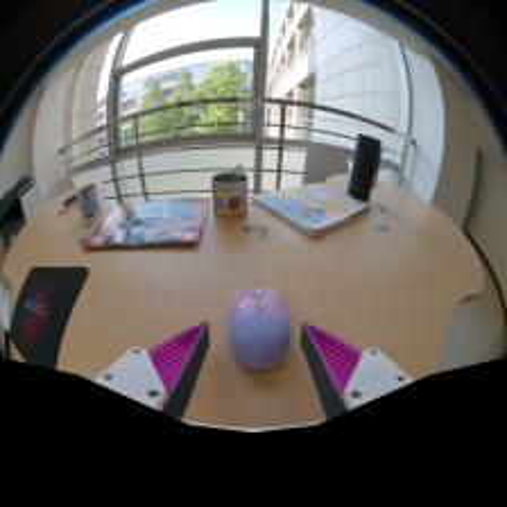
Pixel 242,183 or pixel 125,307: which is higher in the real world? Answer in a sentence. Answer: Pixel 242,183 is higher.
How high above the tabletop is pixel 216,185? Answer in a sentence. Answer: It's 0.075 m up.
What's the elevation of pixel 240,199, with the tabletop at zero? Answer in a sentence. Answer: It's 0.049 m up.
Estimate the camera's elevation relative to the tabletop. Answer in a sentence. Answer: It's 0.203 m up.
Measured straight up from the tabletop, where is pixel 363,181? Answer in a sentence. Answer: Its height is 0.064 m.
